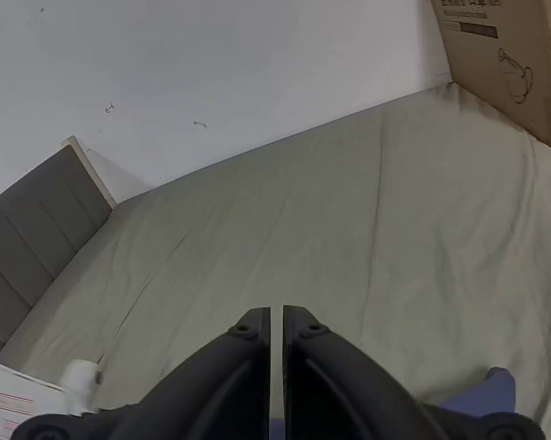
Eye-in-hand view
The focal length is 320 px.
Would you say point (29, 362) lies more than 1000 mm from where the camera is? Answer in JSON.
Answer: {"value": false}
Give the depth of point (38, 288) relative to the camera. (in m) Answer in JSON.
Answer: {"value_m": 0.907}
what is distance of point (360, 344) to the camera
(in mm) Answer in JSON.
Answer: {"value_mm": 375}
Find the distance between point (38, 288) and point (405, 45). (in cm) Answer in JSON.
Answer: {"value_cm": 151.2}
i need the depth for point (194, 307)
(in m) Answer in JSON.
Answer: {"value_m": 0.562}
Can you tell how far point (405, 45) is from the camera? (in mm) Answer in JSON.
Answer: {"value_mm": 899}
